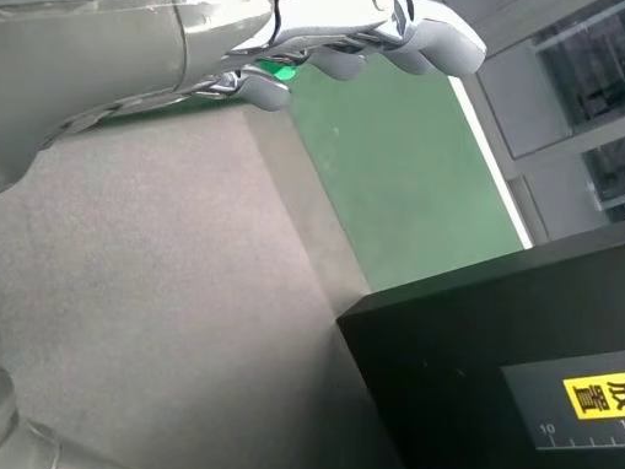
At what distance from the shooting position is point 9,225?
211 millimetres

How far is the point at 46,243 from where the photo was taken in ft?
0.72

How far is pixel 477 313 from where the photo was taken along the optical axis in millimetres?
267

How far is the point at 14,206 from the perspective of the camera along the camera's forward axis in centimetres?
21.4

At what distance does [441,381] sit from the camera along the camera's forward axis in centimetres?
29.4

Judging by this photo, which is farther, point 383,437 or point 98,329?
point 383,437

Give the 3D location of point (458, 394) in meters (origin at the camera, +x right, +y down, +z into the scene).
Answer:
(0.080, 0.088, 0.289)

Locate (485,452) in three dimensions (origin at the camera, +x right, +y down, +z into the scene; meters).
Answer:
(0.096, 0.120, 0.289)

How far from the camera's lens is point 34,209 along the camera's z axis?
0.22 metres

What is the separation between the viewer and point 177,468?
0.23 metres

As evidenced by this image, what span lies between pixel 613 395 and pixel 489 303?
68 mm

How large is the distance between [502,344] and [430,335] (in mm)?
41

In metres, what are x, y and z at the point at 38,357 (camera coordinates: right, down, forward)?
(-0.102, 0.046, 0.207)

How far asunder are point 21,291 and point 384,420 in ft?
0.72

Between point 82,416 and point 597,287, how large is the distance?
0.22 meters

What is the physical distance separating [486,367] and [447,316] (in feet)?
0.11

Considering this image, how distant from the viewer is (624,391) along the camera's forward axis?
0.23 m

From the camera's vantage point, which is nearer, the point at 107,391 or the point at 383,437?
the point at 107,391

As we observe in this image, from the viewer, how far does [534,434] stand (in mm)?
266

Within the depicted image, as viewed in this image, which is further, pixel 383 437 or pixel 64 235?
pixel 383 437

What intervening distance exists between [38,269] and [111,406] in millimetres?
62
